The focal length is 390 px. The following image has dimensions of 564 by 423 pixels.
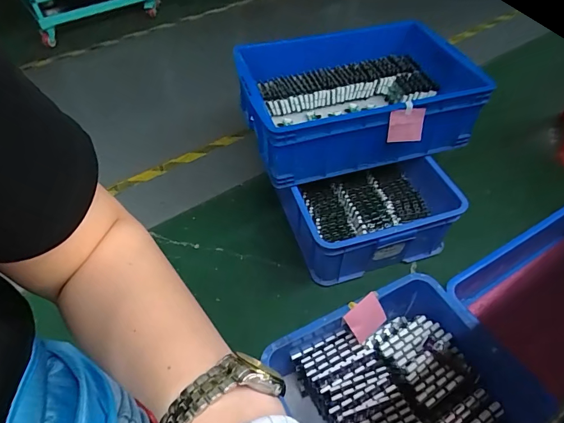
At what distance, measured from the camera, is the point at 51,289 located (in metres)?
0.264

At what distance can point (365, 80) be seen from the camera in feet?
4.171

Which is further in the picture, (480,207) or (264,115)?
(480,207)

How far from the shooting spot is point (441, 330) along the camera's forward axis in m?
0.842

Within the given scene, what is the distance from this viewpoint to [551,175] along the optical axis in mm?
1343

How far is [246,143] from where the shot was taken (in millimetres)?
1517

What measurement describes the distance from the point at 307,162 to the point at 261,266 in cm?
33.4

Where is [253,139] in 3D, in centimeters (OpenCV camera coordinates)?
(-11.1, -28.1, 150.1)

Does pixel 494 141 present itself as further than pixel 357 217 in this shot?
Yes

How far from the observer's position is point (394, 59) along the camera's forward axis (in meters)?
1.285

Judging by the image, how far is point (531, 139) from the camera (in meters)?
1.553

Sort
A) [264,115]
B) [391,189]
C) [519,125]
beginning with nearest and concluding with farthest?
[264,115] → [391,189] → [519,125]

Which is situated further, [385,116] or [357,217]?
[357,217]

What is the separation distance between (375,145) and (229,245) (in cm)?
53.0

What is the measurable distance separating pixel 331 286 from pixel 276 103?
0.587m

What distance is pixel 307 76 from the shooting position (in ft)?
4.175

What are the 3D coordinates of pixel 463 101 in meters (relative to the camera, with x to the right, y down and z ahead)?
(0.475, -0.289, 1.011)

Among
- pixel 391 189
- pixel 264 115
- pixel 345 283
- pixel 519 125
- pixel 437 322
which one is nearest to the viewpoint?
pixel 437 322

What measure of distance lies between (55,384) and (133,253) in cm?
15.3

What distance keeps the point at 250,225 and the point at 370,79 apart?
62.6 centimetres

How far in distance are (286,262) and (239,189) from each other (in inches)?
13.13

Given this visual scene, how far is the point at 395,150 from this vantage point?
1.058 meters

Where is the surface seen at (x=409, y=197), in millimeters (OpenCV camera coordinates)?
(384, -43, 1157)
